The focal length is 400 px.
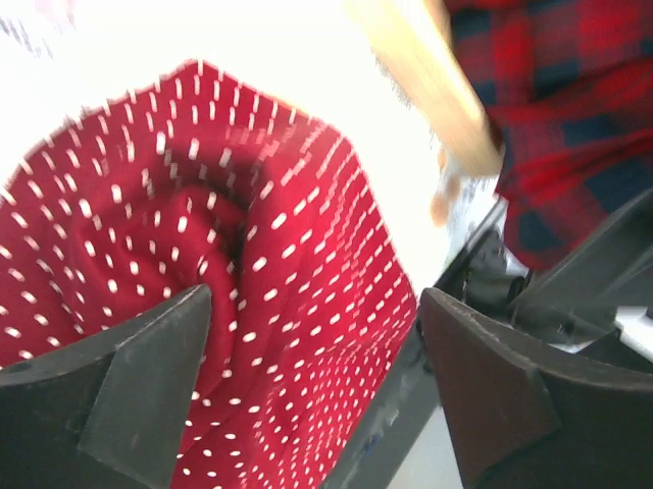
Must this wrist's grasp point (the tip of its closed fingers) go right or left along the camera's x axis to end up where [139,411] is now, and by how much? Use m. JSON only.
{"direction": "left", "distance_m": 0.041}

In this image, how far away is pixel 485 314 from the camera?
440 mm

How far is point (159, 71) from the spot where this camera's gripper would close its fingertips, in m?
0.174

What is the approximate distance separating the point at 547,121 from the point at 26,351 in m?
0.409

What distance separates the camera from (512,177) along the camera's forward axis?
0.361m

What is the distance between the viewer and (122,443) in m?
0.086

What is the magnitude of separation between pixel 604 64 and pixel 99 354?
1.357 feet

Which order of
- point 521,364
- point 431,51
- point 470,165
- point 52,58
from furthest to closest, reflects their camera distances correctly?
point 470,165, point 431,51, point 52,58, point 521,364

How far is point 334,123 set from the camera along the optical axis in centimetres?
32.7

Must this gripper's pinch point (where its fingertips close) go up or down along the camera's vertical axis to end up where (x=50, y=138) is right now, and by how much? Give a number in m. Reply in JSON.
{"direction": "up", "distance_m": 0.071}

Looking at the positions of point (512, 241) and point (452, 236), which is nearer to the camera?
point (512, 241)

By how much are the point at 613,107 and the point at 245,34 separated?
30.4cm

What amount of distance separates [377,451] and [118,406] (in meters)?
0.360

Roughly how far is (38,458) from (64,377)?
13mm

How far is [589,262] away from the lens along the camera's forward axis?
192 mm

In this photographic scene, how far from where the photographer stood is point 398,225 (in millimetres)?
392

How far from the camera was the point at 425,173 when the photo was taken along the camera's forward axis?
1.370 ft

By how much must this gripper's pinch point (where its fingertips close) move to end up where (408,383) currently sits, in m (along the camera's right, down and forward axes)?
(0.096, 0.124, 0.268)

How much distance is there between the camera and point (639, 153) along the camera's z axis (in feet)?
1.015

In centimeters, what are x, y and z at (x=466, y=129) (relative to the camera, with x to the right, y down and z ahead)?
(14.8, -11.9, 39.8)

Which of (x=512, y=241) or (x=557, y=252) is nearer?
(x=557, y=252)

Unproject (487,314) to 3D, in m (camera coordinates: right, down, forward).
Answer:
(0.185, 0.073, 0.437)

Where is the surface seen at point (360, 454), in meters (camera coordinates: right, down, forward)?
(0.040, 0.194, 0.373)

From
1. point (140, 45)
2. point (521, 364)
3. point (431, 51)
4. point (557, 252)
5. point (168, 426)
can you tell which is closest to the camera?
point (521, 364)

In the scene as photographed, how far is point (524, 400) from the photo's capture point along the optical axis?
3.02 inches

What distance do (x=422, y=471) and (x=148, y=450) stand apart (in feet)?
1.418
